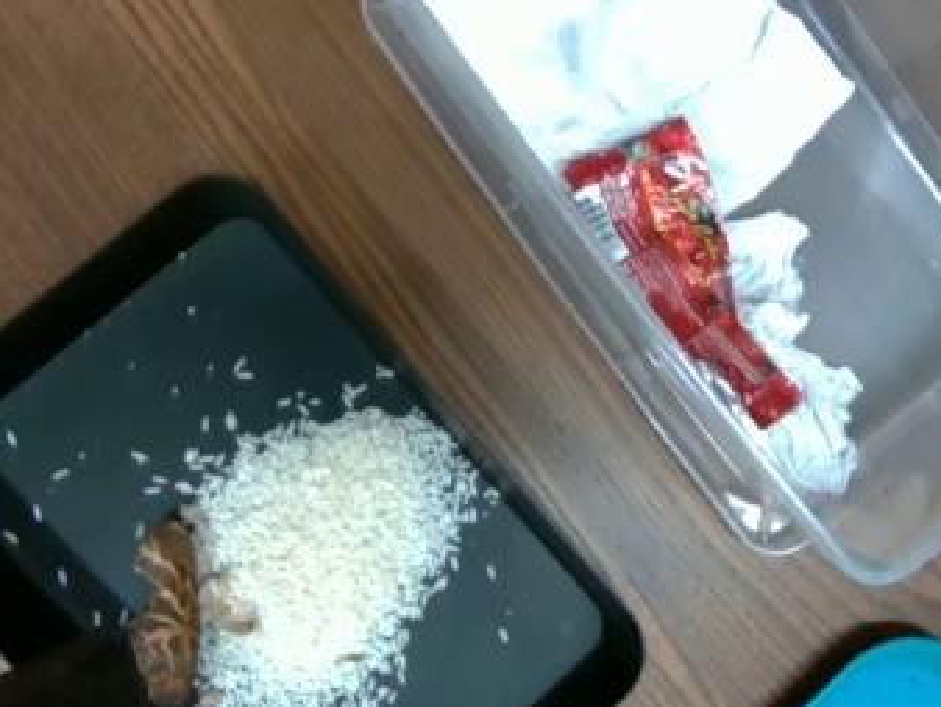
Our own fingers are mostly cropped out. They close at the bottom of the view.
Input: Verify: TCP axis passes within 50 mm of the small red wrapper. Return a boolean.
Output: true
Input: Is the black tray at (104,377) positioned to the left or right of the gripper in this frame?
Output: left
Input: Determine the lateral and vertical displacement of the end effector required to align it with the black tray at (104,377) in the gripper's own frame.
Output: left: 198 mm, then down: 98 mm
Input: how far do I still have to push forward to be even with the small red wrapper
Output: 303 mm
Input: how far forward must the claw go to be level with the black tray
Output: 262 mm
